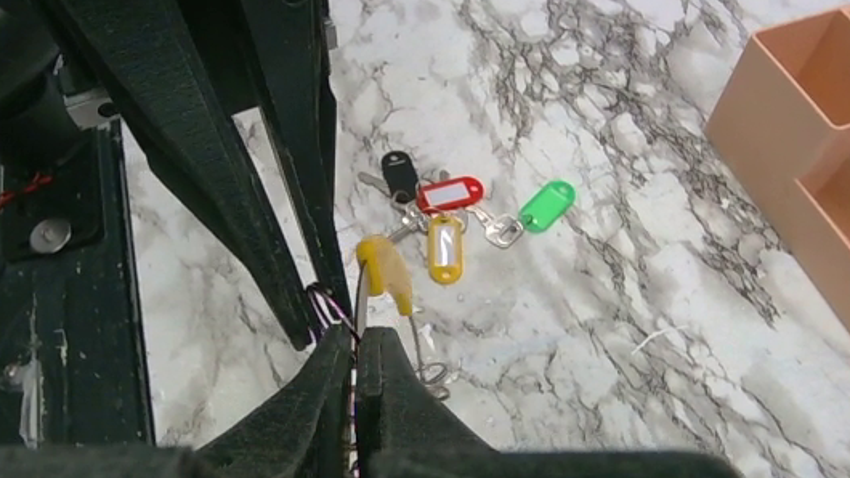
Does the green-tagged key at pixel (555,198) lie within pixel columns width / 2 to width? yes
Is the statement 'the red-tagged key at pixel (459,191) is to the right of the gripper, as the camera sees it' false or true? true
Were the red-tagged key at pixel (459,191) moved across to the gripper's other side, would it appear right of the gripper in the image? no
